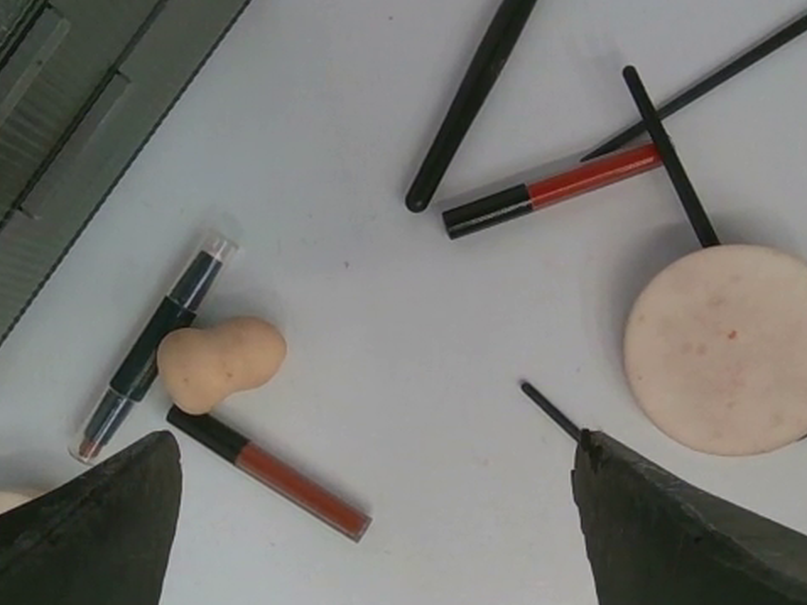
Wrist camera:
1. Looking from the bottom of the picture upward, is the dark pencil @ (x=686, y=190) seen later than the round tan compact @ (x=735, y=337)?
Yes
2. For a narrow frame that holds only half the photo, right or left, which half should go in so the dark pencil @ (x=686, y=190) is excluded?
Left
